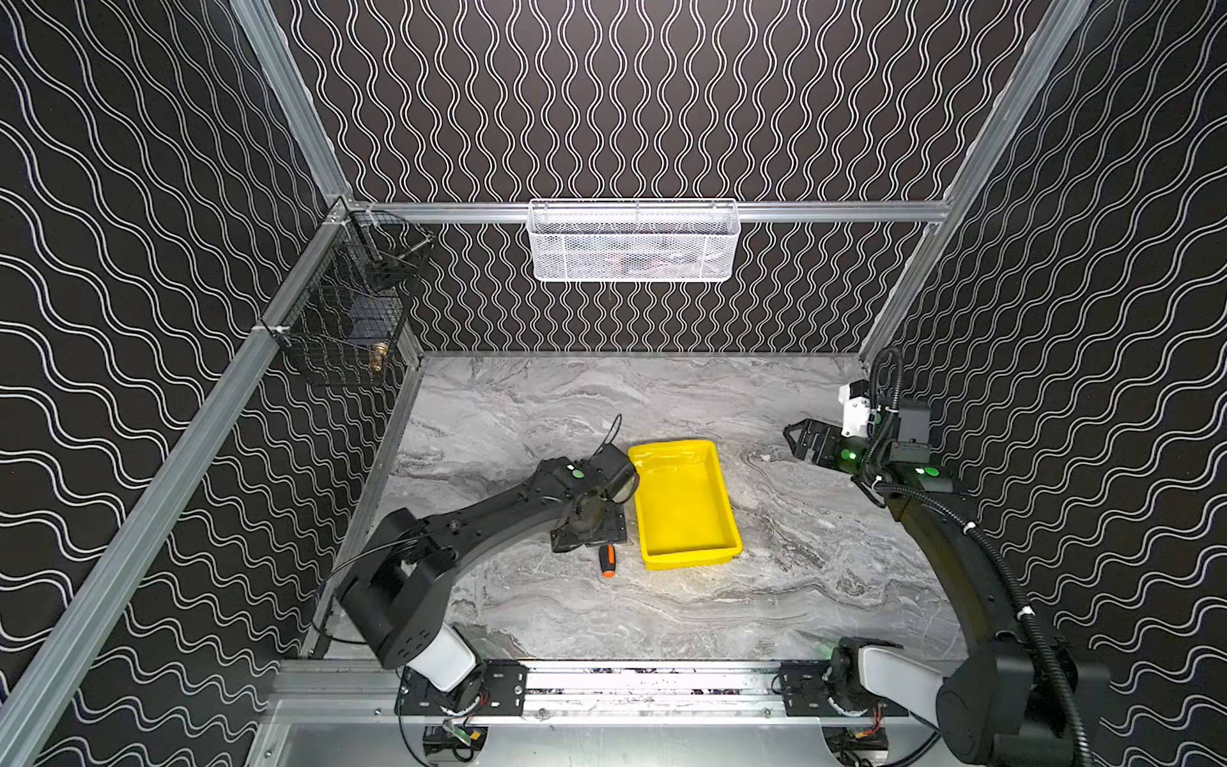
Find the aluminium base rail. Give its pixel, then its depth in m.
(374, 712), 0.738 m
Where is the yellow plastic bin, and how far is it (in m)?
(688, 517), 0.947 m
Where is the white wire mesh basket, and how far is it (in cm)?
(615, 231), 60.6 cm
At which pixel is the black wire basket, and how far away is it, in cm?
(344, 321), 95.8 cm
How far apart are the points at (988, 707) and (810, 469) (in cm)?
63.8
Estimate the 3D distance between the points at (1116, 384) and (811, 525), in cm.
49.3
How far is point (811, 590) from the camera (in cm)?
86.4
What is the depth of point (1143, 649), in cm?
59.6
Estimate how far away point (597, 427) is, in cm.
109.0
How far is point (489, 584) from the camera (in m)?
0.87
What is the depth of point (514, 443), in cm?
106.7
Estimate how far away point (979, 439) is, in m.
0.87
